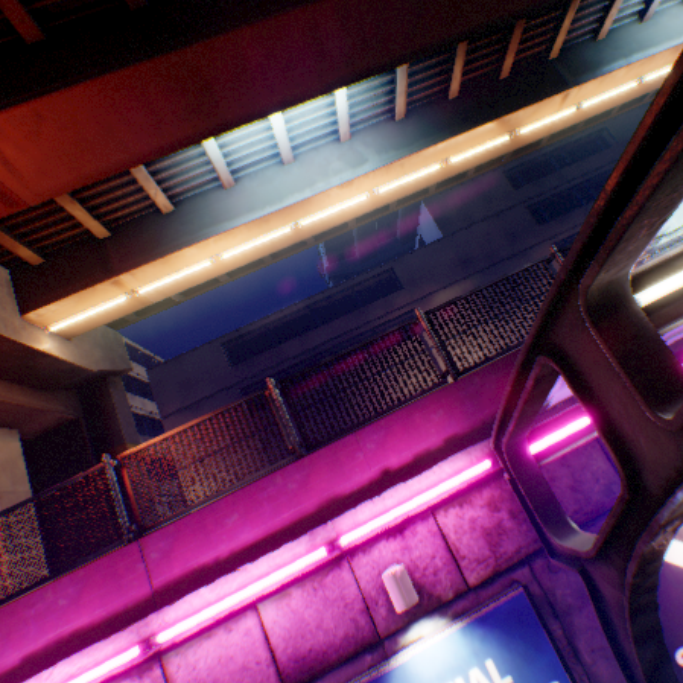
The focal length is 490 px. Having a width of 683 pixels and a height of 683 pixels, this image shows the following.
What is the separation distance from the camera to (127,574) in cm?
656

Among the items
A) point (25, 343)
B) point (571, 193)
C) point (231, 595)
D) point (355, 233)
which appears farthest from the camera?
point (355, 233)

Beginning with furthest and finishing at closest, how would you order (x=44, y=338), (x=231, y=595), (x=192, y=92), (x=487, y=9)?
(x=44, y=338), (x=487, y=9), (x=192, y=92), (x=231, y=595)

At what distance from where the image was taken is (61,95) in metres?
7.88

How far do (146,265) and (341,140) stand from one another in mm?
6300

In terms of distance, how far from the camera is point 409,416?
6.78 meters

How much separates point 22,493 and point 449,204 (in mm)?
26049

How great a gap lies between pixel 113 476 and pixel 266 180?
895 cm

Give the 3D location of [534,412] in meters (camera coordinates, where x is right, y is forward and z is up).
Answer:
(1.84, 4.56, -0.66)

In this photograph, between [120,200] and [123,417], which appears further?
[123,417]

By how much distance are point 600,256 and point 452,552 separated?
16.8ft

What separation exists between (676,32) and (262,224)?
564 inches

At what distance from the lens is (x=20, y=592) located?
23.6ft

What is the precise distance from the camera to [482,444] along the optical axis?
6.38m

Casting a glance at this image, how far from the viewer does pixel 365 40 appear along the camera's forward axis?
9116 mm

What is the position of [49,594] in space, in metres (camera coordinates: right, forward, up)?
(-3.55, 6.58, -3.05)

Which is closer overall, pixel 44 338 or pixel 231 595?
pixel 231 595

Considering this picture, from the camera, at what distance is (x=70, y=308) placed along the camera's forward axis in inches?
529

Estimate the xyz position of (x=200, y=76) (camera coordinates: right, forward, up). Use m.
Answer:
(-2.50, 8.50, 4.74)

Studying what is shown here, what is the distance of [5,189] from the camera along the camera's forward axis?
915 centimetres

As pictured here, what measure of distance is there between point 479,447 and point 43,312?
11.8 m

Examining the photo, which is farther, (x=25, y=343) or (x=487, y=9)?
(x=25, y=343)

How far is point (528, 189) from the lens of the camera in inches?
1199
